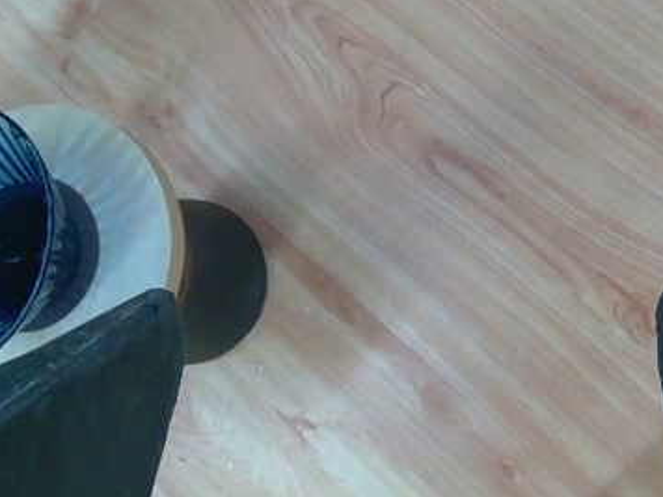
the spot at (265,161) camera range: 0.456 m
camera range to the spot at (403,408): 0.417 m
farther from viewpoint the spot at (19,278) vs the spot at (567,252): The spot at (567,252)
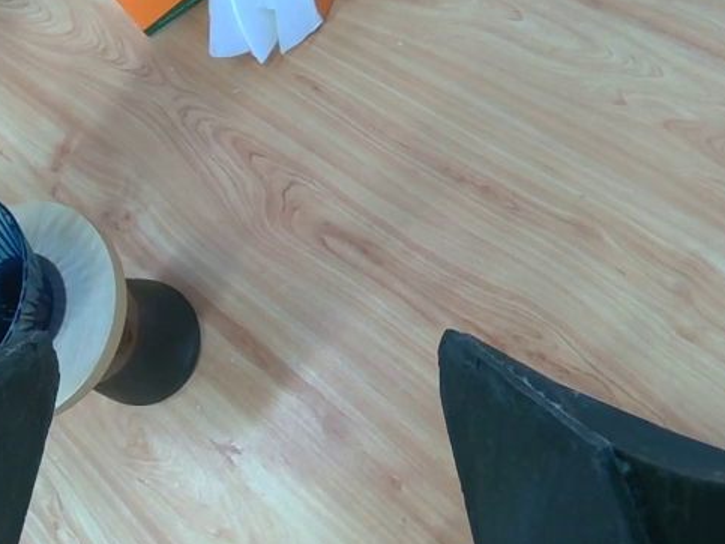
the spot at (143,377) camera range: 0.400 m
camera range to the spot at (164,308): 0.423 m
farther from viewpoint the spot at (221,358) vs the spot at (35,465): The spot at (221,358)
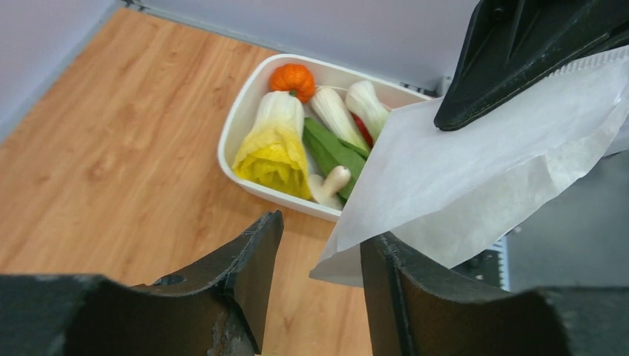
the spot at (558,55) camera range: 0.129 m
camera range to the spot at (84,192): 0.482 m
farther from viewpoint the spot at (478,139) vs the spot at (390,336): The spot at (478,139)
